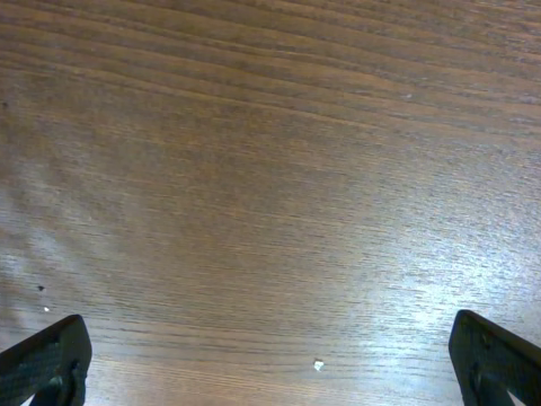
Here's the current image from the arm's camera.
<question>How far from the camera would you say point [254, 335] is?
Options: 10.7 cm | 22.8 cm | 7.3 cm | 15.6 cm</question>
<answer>22.8 cm</answer>
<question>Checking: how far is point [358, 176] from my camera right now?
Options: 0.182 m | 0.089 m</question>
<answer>0.182 m</answer>
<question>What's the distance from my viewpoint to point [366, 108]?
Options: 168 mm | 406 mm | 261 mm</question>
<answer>168 mm</answer>
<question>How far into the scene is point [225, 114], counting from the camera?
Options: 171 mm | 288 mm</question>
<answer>171 mm</answer>
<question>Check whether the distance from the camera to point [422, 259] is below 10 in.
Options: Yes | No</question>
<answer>Yes</answer>
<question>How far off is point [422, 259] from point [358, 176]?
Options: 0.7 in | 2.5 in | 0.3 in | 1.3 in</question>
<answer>2.5 in</answer>
